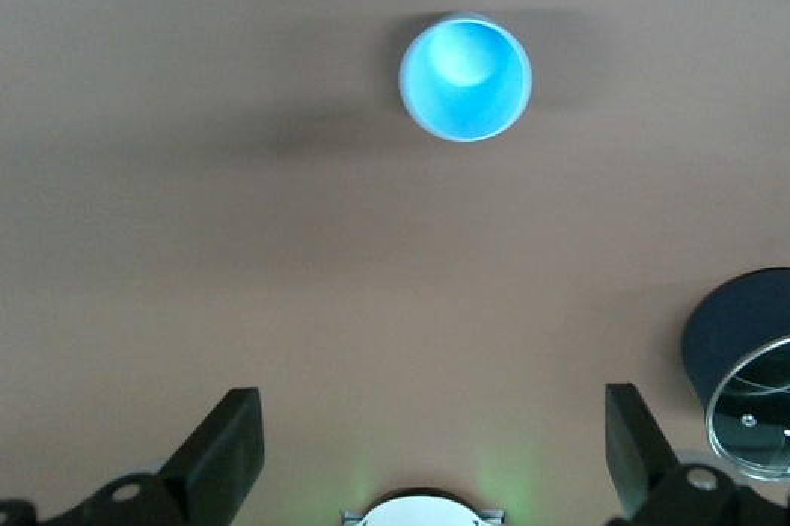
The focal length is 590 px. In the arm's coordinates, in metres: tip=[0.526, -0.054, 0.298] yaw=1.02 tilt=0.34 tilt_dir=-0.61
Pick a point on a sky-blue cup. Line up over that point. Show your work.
Sky-blue cup: at (465, 71)
Going straight down, the gripper lands at: (462, 89)
Error right in the picture ≈ 0.002 m
Error up in the picture ≈ 0.010 m
Picture right, in the arm's axes = (cos(yaw), sin(yaw)) = (cos(1.02), sin(1.02)) = (0.523, 0.852)
Picture up, in the arm's axes = (-sin(yaw), cos(yaw)) = (-0.852, 0.523)
Move = error right × picture right + error up × picture up = 0.002 × (0.523, 0.852) + 0.010 × (-0.852, 0.523) = (-0.007, 0.007) m
Goal = tip + move = (0.526, -0.054) + (-0.007, 0.007) = (0.519, -0.047) m
Length of the move = √((-0.007)² + 0.007²) = 0.010 m
Lined up to begin with (within 0.02 m)? 0.010 < 0.02, so yes
